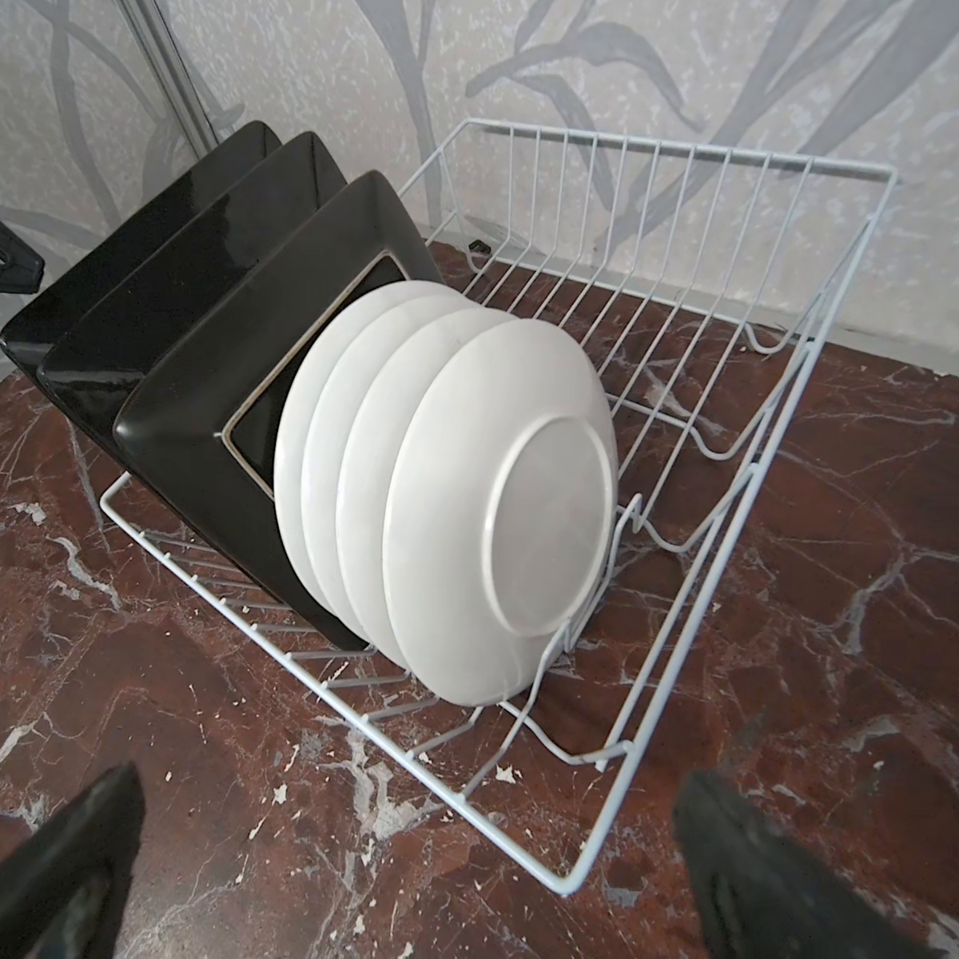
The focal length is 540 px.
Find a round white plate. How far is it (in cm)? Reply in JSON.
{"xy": [498, 511], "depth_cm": 25.1}
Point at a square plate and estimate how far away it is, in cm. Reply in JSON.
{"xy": [189, 274], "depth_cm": 29.4}
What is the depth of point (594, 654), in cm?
34.8
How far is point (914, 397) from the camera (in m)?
0.390
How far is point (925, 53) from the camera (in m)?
0.325
